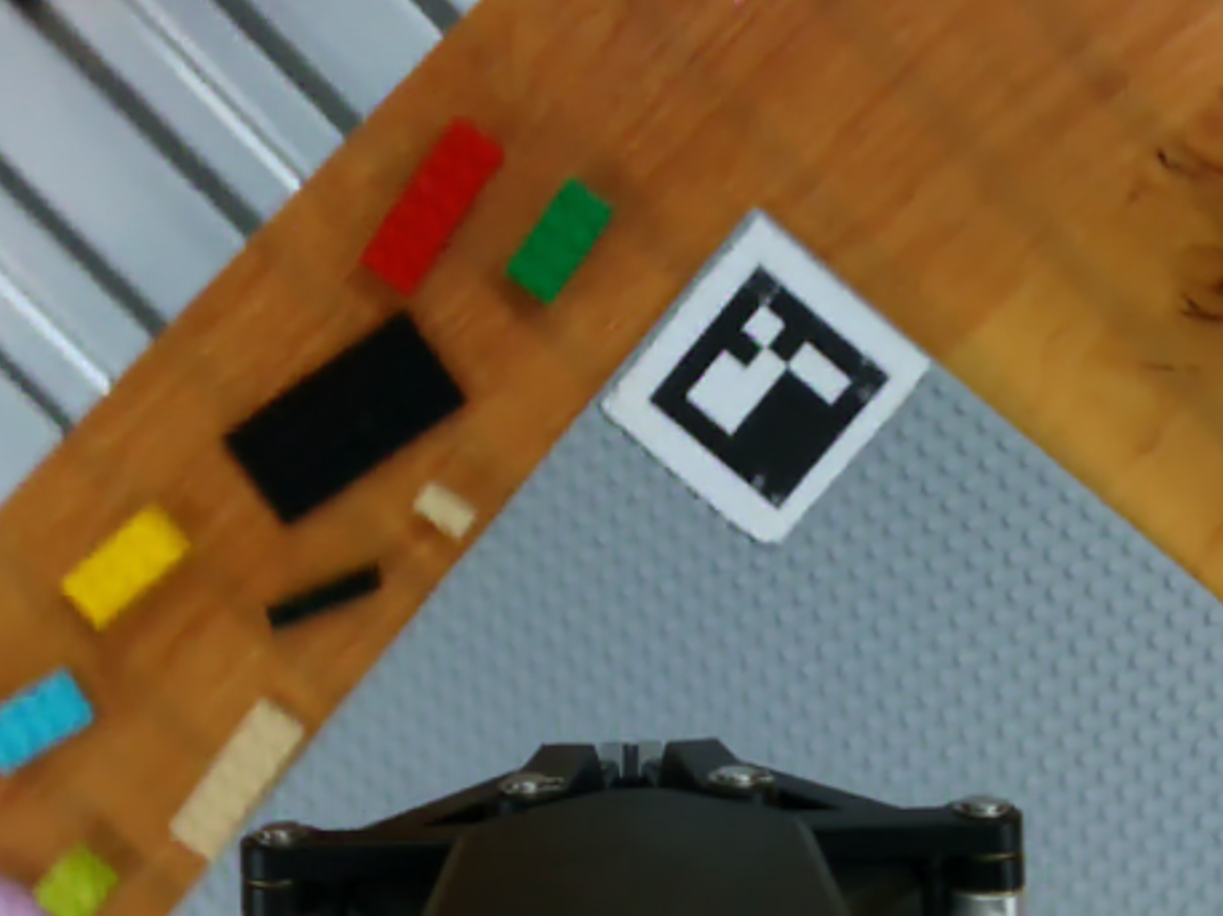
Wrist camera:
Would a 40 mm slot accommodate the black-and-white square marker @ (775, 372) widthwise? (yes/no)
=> no
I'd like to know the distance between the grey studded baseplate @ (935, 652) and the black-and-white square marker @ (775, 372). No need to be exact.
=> 96 mm
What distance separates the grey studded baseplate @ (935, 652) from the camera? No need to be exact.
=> 357 mm
